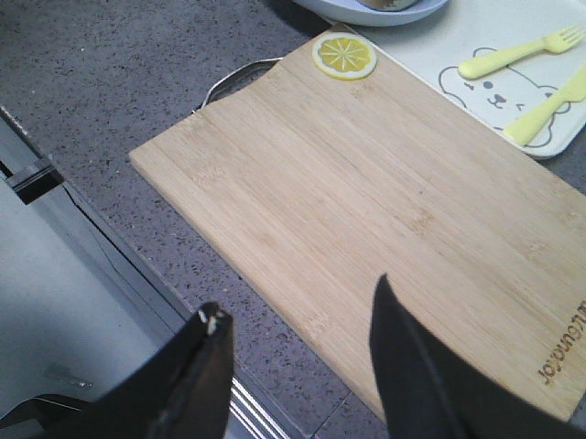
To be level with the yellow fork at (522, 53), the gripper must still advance 14.8in.
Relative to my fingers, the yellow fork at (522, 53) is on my right.
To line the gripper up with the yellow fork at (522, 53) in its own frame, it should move 8.8in right and 2.3in up.
